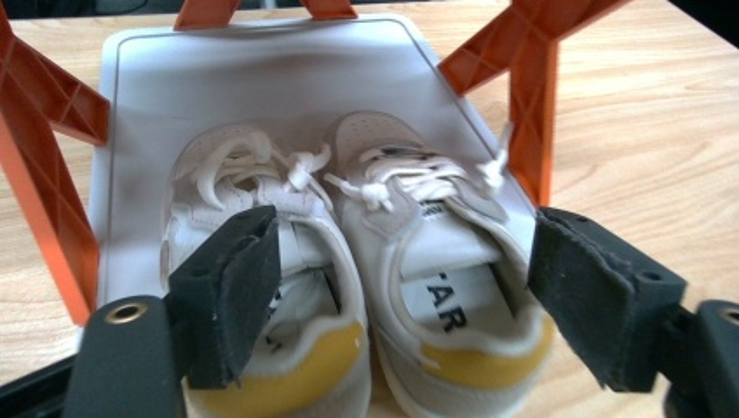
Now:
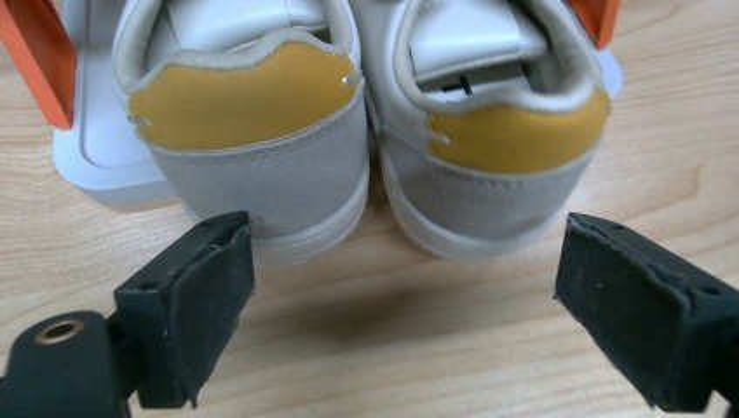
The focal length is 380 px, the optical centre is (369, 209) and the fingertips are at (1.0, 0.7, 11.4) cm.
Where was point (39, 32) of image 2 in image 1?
[71, 238]
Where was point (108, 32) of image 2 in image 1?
[129, 225]
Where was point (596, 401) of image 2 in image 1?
out of view
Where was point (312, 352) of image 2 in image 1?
out of view
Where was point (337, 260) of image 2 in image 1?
out of view
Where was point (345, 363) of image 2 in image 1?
out of view
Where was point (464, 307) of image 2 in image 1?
out of view
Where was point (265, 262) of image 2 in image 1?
out of view
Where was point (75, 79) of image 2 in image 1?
[99, 275]
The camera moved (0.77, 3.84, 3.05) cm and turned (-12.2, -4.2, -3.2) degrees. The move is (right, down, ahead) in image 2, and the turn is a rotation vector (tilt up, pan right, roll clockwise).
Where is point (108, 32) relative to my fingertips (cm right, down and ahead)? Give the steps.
In image 1: (129, 225)
Lens distortion: small
Without the rotation = (129, 225) rotated by (12.2, 4.2, 3.2) degrees = (164, 132)
Disparity in y = 132 − 32 = 100 px
Pixels from centre = 132 − 209 = -77 px
Depth = (focal length × move down − pixels from centre × move ahead) ÷ disparity = (380 × 3.84 − (-77) × 3.05) ÷ 100 = (1459.2 − (-234.85)) ÷ 100 = 1694.05 ÷ 100 = 16.9 cm
Right of the camera = (x − centre x) × depth ÷ focal length = (108 − 369) × 16.9 ÷ 380 = -11.6 cm
Down from the camera = (y − centre y) × depth ÷ focal length = (32 − 209) × 16.9 ÷ 380 = -7.9 cm
From the fingertips = (right, down, depth) − fingertips = (-11.6, -7.9, 16.9) − (1.0, 0.7, 11.4) = (-12.6, -8.6, 5.5) cm
Between the fingers? no
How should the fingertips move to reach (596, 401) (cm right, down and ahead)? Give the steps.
In image 1: out of view, so can't triangulate
Estimated depth ≈ 13.0 cm
Right of the camera ≈ 7.9 cm
Down from the camera ≈ 6.7 cm
From the fingertips = (right, down, depth) − fingertips = (7.9, 6.7, 13.0) − (1.0, 0.7, 11.4) = (6.9, 6.0, 1.6) cm
Between the fingers? no
